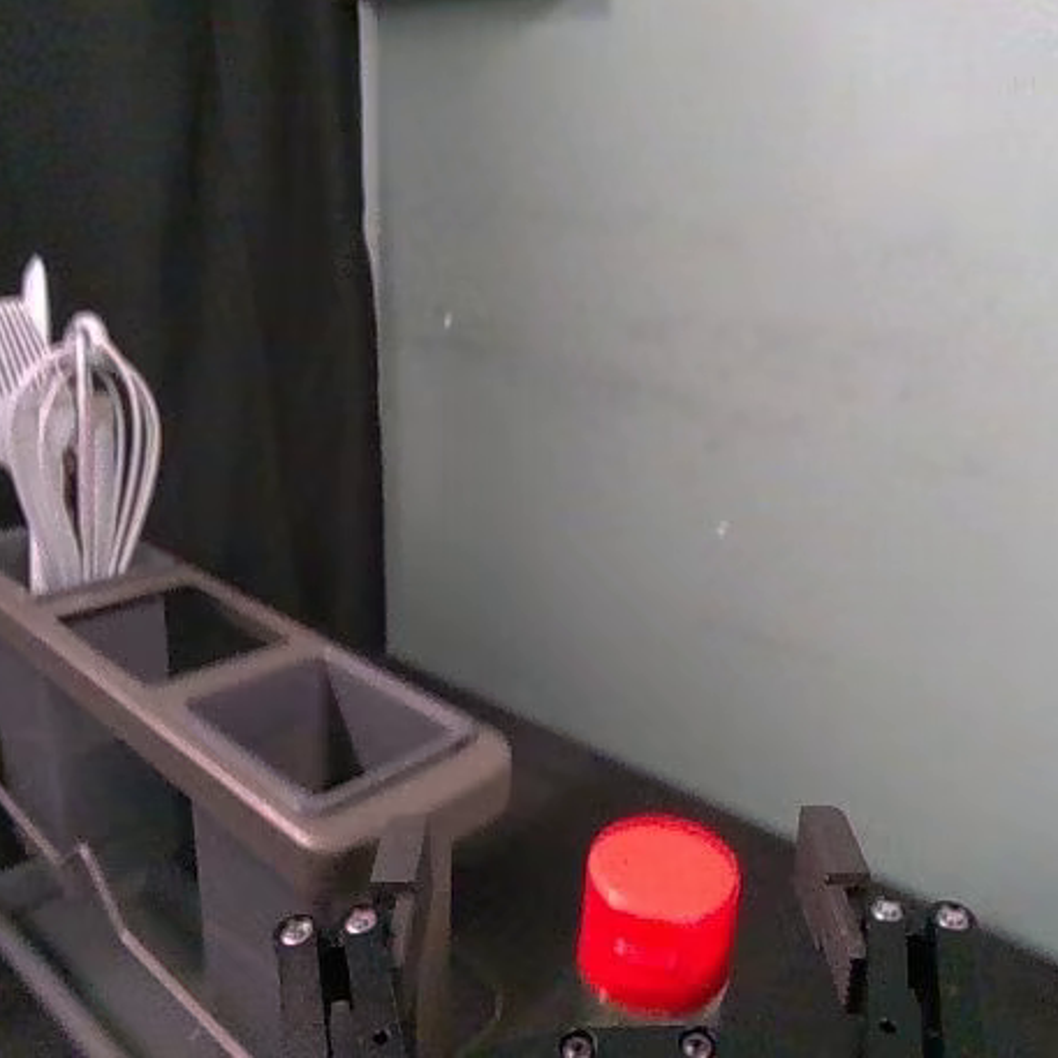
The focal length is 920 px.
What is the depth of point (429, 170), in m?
0.89
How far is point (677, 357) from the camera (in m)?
0.78
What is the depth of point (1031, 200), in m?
0.59
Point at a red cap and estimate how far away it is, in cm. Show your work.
Position in the image: (660, 913)
Edges: (582, 906), (736, 926)
Size in pixels = √((736 − 582)² + (926 − 906)²) = 155 px
Actual size ≈ 2.8 cm
Depth = focal length × actual size ÷ size in pixels = 920 × 2.8 ÷ 155 = 16.6 cm
